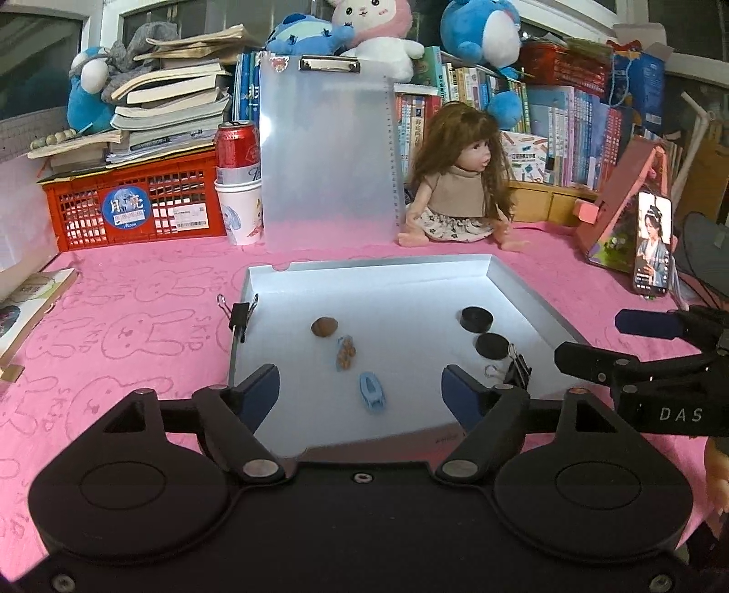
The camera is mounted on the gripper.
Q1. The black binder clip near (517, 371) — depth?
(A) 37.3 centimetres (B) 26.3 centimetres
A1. B

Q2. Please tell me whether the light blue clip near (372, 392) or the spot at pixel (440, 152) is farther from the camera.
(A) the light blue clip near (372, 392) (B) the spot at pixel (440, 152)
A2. B

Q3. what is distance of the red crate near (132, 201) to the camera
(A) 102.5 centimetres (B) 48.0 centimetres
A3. B

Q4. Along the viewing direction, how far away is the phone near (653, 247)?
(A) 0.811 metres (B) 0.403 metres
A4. B

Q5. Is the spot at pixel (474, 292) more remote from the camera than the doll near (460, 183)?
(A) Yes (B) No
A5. B

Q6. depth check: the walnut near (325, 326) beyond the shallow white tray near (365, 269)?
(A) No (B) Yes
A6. A

